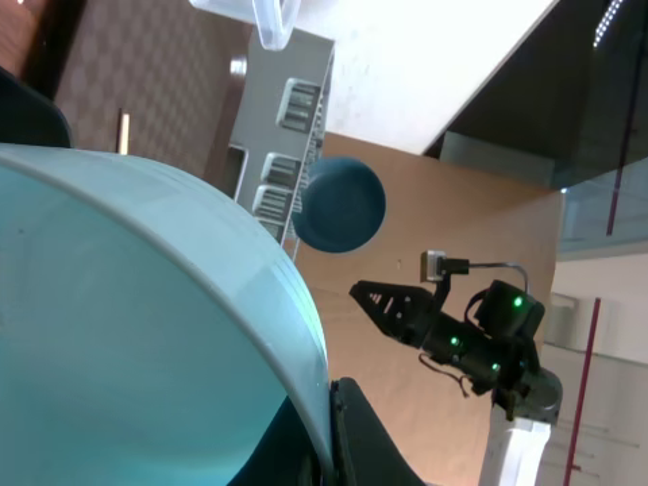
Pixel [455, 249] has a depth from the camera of 1.19m.
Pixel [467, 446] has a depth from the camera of 1.13m.
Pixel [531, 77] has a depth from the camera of 0.87m.
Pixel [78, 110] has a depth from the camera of 0.22m.
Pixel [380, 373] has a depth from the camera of 1.12m.
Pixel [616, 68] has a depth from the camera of 0.81m.
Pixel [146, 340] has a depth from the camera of 0.13m.
